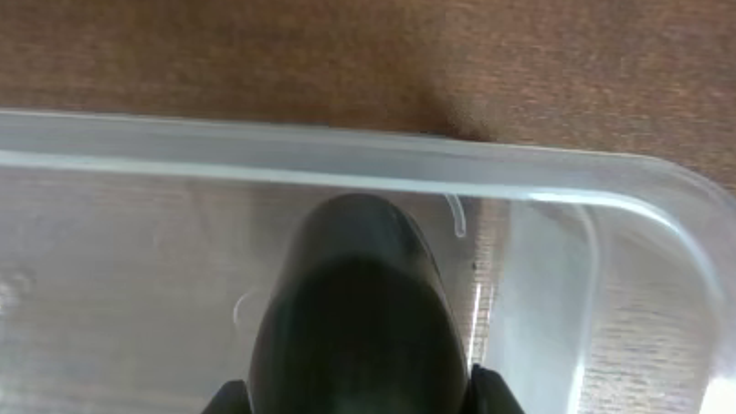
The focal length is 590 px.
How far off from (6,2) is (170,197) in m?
0.072

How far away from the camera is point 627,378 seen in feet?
0.644

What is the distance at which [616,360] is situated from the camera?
194 mm

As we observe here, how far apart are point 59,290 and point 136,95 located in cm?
6.7

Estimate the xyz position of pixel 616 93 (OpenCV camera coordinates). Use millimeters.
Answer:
(70, -32, 173)

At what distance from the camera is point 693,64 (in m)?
0.173

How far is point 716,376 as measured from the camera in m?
0.197

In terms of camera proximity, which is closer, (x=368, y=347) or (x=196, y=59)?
(x=368, y=347)

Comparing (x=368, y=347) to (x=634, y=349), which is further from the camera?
(x=634, y=349)

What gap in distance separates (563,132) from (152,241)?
126mm

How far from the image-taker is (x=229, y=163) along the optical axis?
0.564ft

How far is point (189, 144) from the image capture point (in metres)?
0.170

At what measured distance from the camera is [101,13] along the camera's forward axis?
0.526 ft

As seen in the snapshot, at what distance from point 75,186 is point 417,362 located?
13.4 centimetres

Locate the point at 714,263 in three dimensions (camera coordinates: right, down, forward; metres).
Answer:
(0.105, 0.017, 0.188)

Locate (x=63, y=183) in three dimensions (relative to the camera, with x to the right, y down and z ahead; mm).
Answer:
(-92, -7, 171)

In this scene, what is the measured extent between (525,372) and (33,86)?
0.174m

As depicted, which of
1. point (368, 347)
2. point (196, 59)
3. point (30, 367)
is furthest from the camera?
point (30, 367)

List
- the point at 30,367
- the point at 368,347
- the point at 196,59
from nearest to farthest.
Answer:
the point at 368,347 < the point at 196,59 < the point at 30,367

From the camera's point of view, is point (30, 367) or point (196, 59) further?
point (30, 367)

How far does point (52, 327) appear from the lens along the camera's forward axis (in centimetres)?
18.2

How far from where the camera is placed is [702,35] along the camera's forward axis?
0.171m

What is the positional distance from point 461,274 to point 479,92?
0.055 meters
